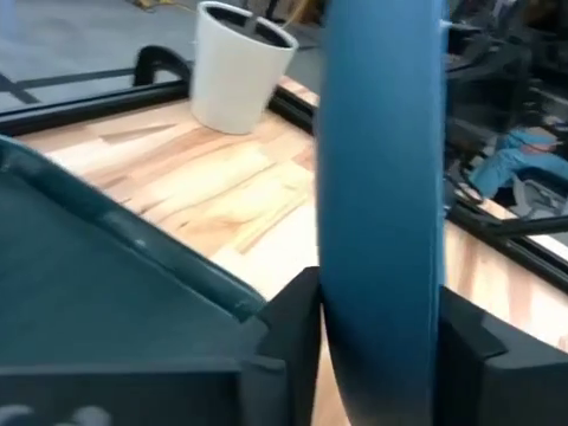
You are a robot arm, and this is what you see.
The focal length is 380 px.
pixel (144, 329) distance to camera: 0.291 m
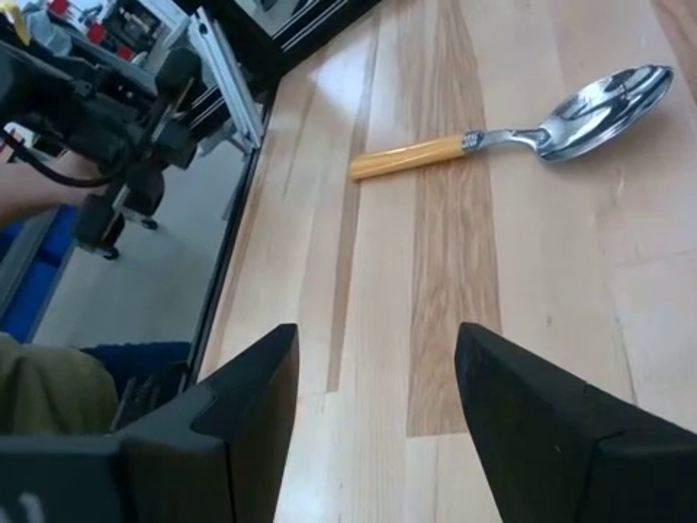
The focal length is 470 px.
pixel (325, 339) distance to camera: 0.265 m
